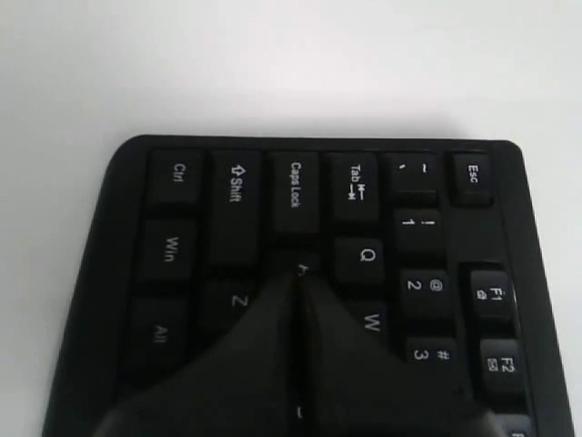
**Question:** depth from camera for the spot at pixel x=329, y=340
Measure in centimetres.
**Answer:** 7.9 centimetres

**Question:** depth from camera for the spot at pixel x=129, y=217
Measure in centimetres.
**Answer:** 14.1 centimetres

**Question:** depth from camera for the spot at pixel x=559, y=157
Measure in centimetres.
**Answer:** 17.3 centimetres

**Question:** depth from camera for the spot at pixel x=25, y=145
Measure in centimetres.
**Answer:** 16.3 centimetres

